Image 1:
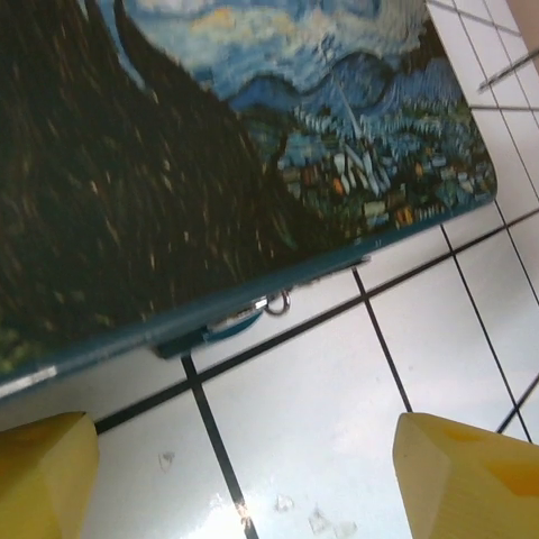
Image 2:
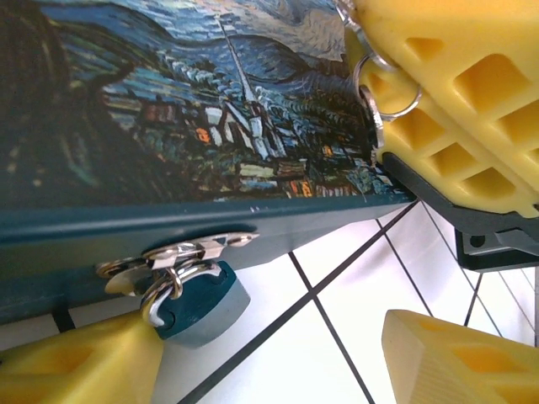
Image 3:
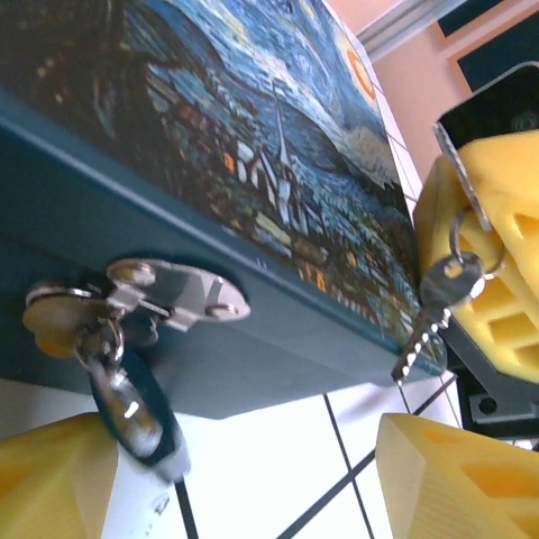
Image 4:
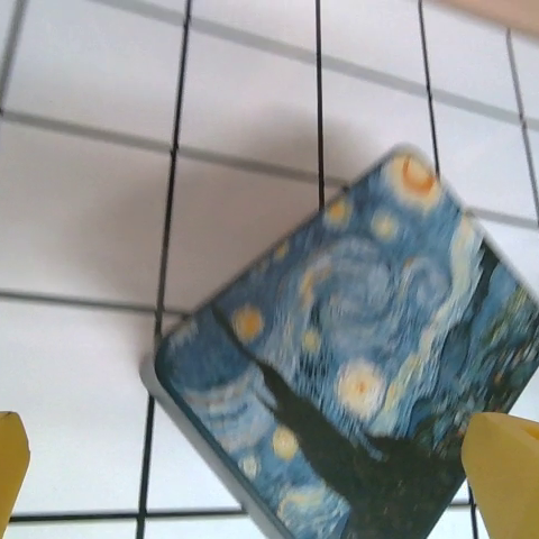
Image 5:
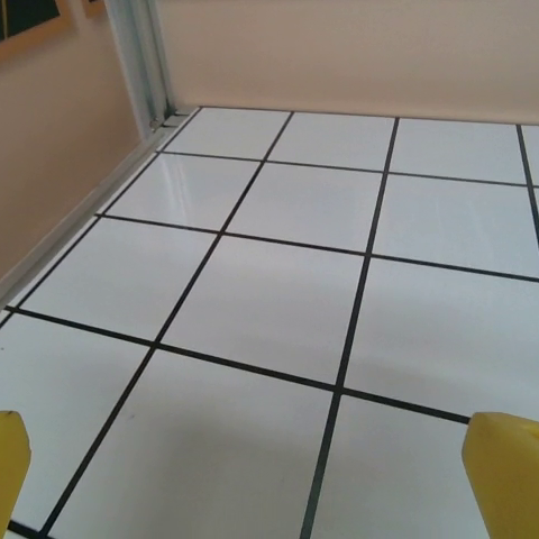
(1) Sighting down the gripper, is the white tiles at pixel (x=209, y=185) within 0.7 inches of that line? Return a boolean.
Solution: false
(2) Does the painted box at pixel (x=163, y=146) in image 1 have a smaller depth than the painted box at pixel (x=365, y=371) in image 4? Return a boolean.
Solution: true
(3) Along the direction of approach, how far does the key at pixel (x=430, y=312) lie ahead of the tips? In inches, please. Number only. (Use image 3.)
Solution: 0.6
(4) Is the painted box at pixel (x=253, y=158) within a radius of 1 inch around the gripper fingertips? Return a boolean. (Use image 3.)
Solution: false
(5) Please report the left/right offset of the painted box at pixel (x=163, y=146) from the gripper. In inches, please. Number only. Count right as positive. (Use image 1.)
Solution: -0.5
